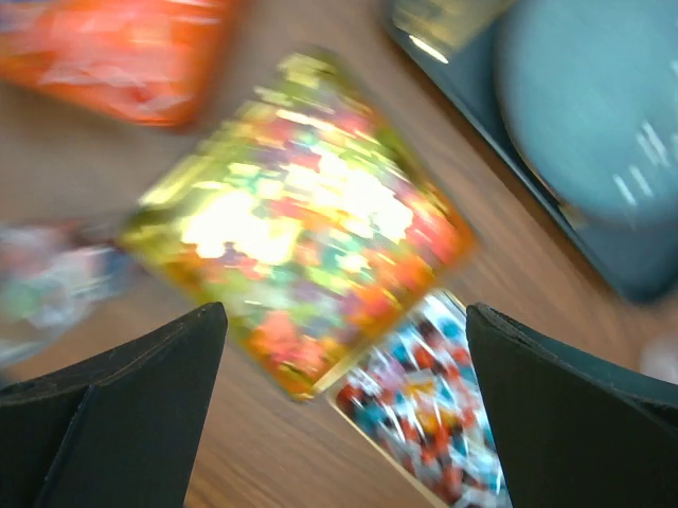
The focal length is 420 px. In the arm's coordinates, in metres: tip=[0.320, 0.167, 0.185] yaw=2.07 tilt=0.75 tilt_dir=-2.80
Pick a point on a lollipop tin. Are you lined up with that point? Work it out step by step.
Lollipop tin: at (302, 217)
Going straight down, the gripper lands at: (314, 254)
Error right in the image ≈ -0.009 m
Error up in the image ≈ 0.028 m
Image right, in the arm's axes = (cos(yaw), sin(yaw)) = (cos(2.07), sin(2.07)) = (-0.479, 0.878)
Image up, in the arm's axes = (-sin(yaw), cos(yaw)) = (-0.878, -0.479)
Move = error right × image right + error up × image up = -0.009 × (-0.479, 0.878) + 0.028 × (-0.878, -0.479) = (-0.020, -0.021) m
Target = tip + move = (0.320, 0.167) + (-0.020, -0.021) = (0.300, 0.146) m
Distance to move = √((-0.020)² + (-0.021)²) = 0.029 m
Lined up (within 0.02 m)? 0.029 ≥ 0.02, so no
